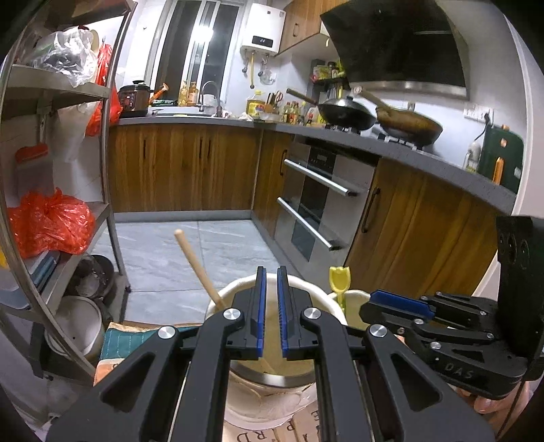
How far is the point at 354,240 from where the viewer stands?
674 millimetres

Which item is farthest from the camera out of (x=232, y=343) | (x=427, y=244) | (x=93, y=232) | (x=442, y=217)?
(x=93, y=232)

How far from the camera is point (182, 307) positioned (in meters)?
0.85

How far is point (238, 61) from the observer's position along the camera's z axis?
1.55m

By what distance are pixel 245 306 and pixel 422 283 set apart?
534 millimetres

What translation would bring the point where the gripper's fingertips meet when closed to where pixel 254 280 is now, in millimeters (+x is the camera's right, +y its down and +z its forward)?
(-9, 1, -1)

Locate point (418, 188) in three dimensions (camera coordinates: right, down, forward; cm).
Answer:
(38.3, -9.0, 43.5)

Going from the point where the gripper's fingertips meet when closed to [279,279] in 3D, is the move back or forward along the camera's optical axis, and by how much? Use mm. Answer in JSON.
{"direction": "back", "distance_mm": 22}

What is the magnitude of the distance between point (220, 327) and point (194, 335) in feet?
0.05

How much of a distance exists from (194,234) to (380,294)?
4.634 ft

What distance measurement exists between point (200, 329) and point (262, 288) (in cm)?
3.9

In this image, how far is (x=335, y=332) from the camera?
6.7 centimetres

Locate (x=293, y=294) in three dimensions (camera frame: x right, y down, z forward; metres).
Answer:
(0.012, 0.035, 0.097)

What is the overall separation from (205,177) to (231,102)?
85.6 centimetres

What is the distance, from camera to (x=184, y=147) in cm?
129.6

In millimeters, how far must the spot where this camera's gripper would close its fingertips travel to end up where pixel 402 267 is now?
516

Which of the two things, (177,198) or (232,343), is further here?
(177,198)

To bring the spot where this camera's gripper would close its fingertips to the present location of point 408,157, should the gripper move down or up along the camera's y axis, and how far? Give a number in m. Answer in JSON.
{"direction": "up", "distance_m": 0.201}

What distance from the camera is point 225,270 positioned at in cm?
115.0

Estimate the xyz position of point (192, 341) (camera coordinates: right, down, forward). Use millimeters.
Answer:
(-31, 47, 70)

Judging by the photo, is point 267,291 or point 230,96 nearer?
point 267,291

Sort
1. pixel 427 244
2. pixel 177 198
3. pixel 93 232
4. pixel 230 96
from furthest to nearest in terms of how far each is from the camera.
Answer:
pixel 230 96 → pixel 177 198 → pixel 93 232 → pixel 427 244

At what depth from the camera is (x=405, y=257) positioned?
18.79 inches

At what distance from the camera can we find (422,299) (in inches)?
5.20

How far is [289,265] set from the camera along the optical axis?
44.54 inches

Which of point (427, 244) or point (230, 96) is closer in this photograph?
point (427, 244)

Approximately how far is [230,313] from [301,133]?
961mm
